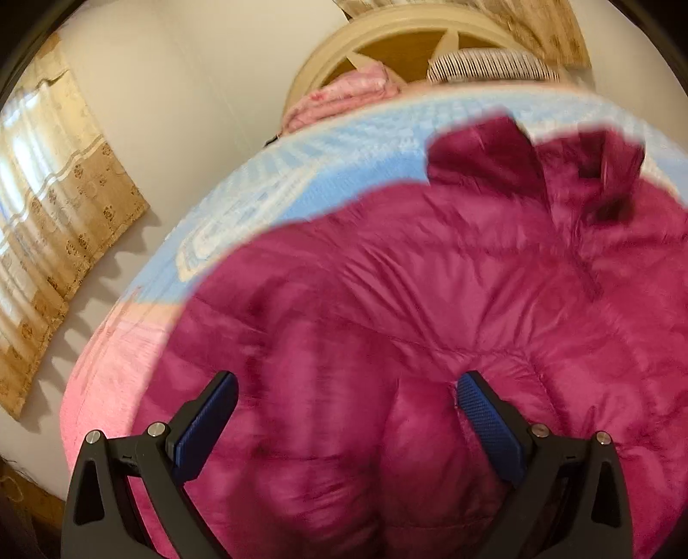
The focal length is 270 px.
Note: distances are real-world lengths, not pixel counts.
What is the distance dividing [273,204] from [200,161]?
166.9 centimetres

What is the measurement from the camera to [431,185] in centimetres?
19.4

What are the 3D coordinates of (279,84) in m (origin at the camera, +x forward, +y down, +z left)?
(1.314, -1.422, 0.448)

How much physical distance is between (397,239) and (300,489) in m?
0.129

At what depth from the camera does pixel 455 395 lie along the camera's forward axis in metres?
0.098

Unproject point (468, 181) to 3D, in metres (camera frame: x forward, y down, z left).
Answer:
(0.182, -0.092, -0.098)

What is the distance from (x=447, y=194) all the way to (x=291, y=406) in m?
0.168

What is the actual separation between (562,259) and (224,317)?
21.0 centimetres

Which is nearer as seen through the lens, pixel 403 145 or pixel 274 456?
pixel 274 456

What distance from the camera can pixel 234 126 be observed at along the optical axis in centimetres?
163.4

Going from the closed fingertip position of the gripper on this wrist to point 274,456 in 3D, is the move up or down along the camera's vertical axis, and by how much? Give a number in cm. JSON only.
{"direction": "down", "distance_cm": 2.6}

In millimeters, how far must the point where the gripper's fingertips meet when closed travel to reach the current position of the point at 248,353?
56

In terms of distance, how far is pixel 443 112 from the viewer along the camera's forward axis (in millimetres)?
474

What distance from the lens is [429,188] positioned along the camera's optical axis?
0.613 ft

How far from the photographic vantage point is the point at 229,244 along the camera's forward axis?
0.357 metres

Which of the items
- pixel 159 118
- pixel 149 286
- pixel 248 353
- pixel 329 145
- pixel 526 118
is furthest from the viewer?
pixel 159 118

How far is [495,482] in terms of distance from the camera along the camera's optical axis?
6.3 cm

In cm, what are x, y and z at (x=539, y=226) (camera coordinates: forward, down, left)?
(13.8, -4.7, -12.9)

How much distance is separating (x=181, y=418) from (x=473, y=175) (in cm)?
23.3

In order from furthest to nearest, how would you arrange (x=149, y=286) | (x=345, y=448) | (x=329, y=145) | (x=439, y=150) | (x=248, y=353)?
(x=329, y=145) → (x=149, y=286) → (x=439, y=150) → (x=248, y=353) → (x=345, y=448)

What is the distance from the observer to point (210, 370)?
6.13 inches

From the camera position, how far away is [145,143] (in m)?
1.094

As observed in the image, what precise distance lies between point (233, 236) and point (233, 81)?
188.0 cm

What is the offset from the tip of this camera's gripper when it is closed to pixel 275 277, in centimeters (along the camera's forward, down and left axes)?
(0.8, -4.5, 3.8)

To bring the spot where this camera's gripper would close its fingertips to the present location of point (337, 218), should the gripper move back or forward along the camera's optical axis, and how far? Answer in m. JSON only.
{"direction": "forward", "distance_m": 0.052}

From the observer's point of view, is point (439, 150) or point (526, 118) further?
point (526, 118)

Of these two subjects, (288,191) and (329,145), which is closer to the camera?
(288,191)
